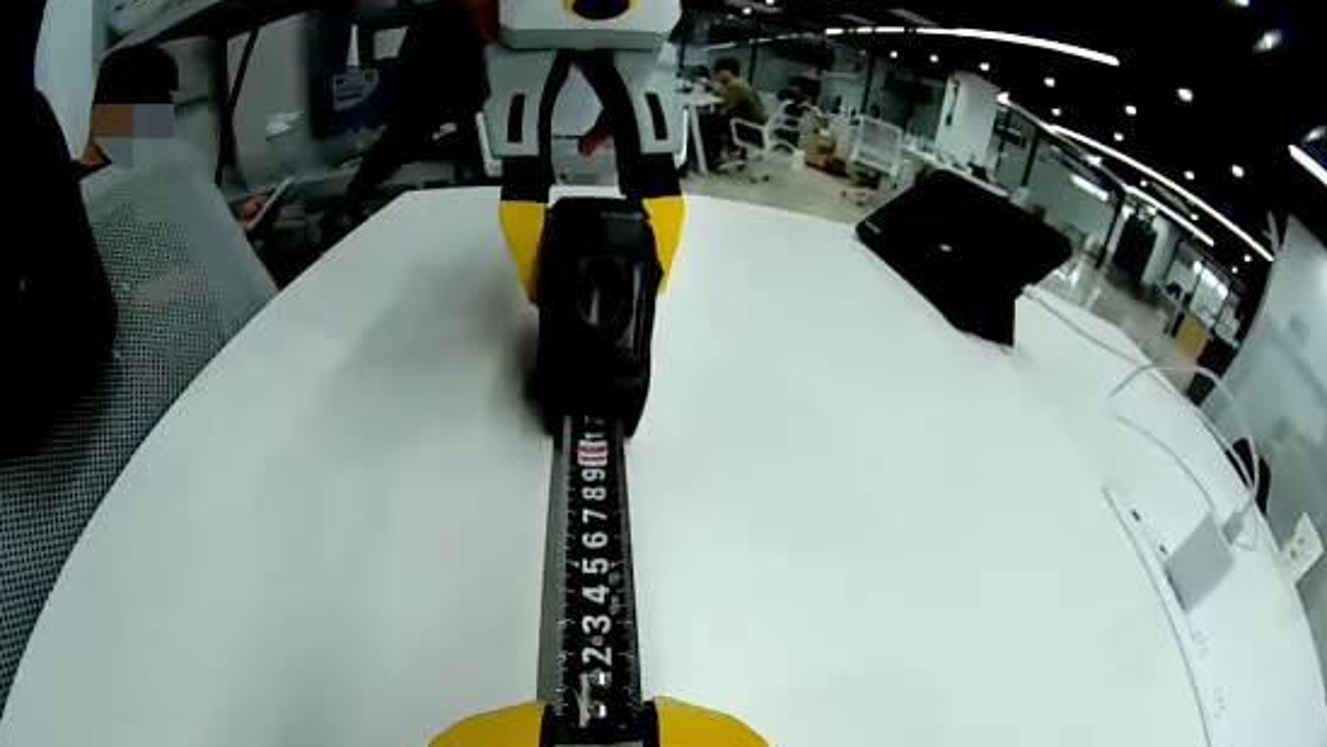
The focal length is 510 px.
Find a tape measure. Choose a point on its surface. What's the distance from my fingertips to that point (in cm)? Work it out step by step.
Where the fingertips would meet: at (616, 685), depth ~ 12.5 cm
Tape measure: at (590, 598), depth ~ 14.4 cm
Ahead = object depth - fingertip depth = 14.4 - 12.5 = 1.9 cm
Right of the fingertips ~ -0.7 cm
Down from the fingertips ~ -1.9 cm
Distance = sqrt(ahead**2 + right**2 + down**2) = sqrt(1.9**2 + (-0.7)**2 + (-1.9)**2) = 2.8 cm
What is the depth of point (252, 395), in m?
0.22
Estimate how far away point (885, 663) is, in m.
0.14
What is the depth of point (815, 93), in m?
4.10
